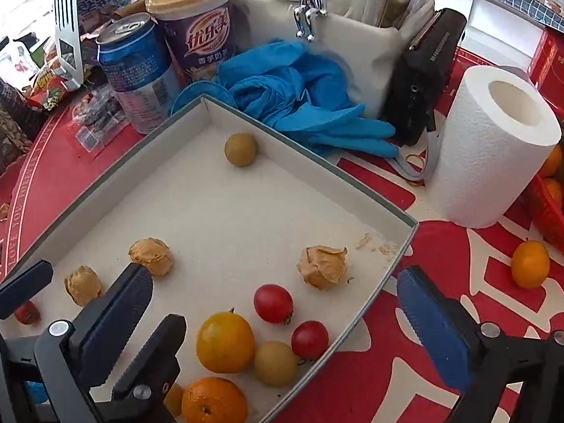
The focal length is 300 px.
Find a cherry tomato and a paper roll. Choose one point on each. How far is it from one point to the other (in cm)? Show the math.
Cherry tomato: at (273, 304), depth ≈ 16.0 cm
Paper roll: at (502, 131), depth ≈ 12.4 cm
Gap across the image ≈ 15.9 cm
Depth gap = 16.0 - 12.4 = 3.6 cm
Straight-line distance = sqrt(gap across the image^2 + depth gap^2) = sqrt(15.9^2 + 3.6^2) = 16.3 cm
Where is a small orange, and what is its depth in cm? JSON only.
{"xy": [215, 407], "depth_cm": 11.7}
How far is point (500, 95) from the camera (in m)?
0.148
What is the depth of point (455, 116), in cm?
16.2
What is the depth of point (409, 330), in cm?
15.8
